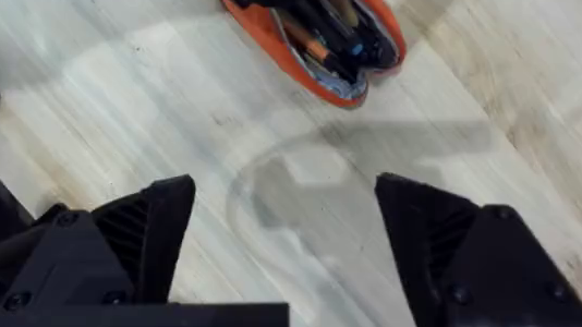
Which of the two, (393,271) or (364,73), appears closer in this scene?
(364,73)

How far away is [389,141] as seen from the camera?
405 mm

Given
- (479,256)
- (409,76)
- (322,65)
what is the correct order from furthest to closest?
(409,76) > (322,65) > (479,256)

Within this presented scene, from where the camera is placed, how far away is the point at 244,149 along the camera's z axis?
0.420 m

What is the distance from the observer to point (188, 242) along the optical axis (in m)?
0.440

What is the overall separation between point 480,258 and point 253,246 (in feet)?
1.102

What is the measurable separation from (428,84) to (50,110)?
40.2 cm

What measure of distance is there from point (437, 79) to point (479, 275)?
12.44 inches

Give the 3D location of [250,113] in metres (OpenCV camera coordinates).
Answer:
(-0.043, -0.052, 0.414)

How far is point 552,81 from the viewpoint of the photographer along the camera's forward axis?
0.384 m

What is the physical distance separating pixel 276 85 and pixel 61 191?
27.0 cm

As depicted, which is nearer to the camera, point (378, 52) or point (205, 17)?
point (378, 52)

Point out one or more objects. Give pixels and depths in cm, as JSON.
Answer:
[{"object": "bag", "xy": [349, 48], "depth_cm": 36.7}]

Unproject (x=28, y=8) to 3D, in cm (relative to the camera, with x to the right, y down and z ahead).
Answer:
(-28.1, -16.7, 41.8)

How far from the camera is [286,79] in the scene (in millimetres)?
406

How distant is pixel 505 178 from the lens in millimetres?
400

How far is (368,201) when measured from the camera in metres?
0.416

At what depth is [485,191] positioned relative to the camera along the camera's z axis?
40.4 cm
